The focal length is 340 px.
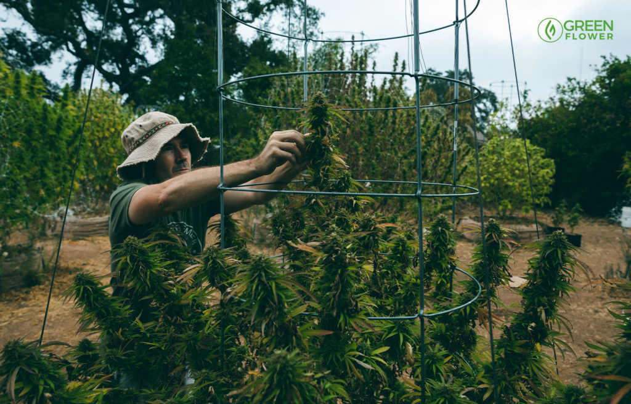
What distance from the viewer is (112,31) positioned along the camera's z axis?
18.5 m

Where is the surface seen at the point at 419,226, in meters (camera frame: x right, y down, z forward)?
(0.35, 0.08, 1.14)

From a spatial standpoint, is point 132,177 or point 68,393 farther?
point 132,177

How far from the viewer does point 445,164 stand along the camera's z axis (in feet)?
18.3

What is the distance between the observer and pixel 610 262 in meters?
6.03

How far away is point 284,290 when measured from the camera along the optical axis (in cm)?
101

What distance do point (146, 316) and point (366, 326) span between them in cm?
124

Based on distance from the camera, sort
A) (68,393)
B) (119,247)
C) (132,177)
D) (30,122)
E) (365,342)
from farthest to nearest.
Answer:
(30,122)
(132,177)
(119,247)
(365,342)
(68,393)

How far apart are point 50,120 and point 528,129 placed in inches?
499

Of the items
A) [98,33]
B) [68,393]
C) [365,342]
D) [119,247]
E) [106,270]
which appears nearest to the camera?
[68,393]

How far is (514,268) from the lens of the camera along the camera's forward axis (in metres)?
5.65

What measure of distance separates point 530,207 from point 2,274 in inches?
402

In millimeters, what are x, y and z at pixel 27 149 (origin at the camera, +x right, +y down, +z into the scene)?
(-3973, -718, 4703)

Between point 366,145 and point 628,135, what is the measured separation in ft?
27.9

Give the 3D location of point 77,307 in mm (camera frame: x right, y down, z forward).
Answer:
(-940, 416, 1350)

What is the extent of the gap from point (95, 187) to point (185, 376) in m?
8.04

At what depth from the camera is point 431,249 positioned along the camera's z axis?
1.54 metres

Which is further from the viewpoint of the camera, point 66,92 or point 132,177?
point 66,92

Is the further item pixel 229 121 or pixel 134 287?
pixel 229 121

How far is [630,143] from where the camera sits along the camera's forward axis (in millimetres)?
8852

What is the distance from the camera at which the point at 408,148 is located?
5086mm

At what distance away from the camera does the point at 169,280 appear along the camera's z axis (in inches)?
52.4

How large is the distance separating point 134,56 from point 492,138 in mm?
19446
